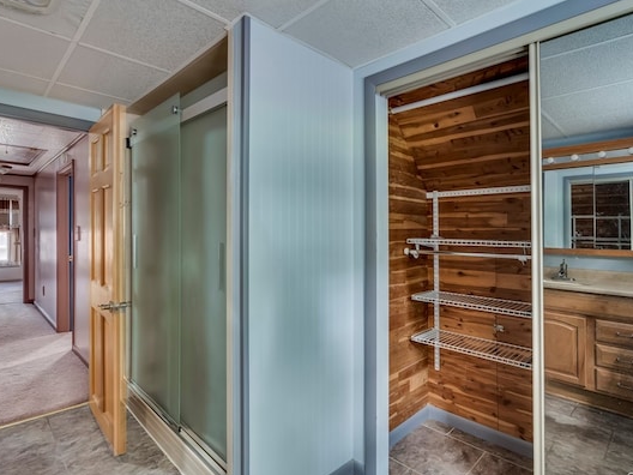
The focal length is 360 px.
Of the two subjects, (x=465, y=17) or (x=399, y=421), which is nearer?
(x=465, y=17)

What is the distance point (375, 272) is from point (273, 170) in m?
0.83

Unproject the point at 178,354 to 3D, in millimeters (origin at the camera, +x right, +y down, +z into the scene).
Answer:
(-891, 748, 2249)

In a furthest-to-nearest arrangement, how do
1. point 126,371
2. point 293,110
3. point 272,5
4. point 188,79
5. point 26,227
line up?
1. point 26,227
2. point 126,371
3. point 188,79
4. point 293,110
5. point 272,5

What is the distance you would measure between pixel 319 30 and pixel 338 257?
116 cm

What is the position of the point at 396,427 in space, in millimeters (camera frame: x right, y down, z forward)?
(539, 1305, 2523)

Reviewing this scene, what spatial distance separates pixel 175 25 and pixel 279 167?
2.66ft

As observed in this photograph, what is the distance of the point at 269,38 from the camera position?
1692 mm

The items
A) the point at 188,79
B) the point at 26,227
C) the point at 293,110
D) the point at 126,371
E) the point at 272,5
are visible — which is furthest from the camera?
the point at 26,227

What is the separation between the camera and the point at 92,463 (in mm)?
2114

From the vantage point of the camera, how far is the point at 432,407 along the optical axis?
2869 mm

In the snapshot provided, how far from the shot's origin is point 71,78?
7.11ft

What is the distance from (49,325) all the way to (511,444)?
18.8ft

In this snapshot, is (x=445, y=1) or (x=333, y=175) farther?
(x=333, y=175)

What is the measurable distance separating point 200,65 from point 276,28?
562 millimetres

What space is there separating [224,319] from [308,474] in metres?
0.91

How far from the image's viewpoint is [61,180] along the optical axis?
488cm

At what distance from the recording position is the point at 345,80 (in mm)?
2129

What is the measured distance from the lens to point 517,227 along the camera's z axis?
8.05 feet

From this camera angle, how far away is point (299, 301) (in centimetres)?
185

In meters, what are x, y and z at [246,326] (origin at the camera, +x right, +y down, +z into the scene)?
(-0.32, 0.41, 1.63)

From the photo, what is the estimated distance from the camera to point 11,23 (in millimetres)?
1576

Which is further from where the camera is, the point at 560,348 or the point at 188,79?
the point at 188,79
